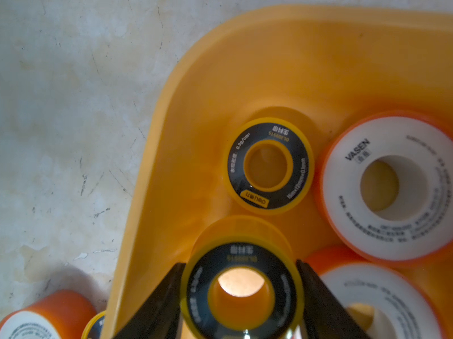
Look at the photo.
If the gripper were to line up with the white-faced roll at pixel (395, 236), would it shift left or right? right
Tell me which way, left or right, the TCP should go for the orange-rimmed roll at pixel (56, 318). left
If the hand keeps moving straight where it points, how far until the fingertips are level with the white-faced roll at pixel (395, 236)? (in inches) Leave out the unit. 0.3
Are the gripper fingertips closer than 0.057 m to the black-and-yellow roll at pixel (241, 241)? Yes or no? yes
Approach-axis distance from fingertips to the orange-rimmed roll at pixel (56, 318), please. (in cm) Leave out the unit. 0.5
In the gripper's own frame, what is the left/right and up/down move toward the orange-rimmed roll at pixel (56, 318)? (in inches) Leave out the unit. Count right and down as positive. -4.5, 2.0
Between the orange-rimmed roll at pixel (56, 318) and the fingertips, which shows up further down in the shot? the orange-rimmed roll at pixel (56, 318)
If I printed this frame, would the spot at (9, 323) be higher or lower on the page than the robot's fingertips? lower
